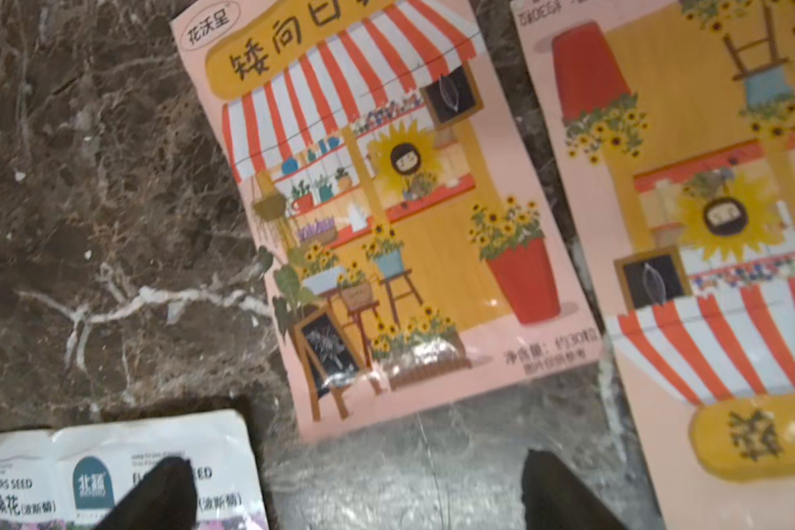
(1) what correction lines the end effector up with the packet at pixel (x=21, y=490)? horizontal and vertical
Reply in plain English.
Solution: 177 mm left and 133 mm down, then it's aligned.
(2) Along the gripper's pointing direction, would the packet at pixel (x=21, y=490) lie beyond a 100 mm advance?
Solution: no
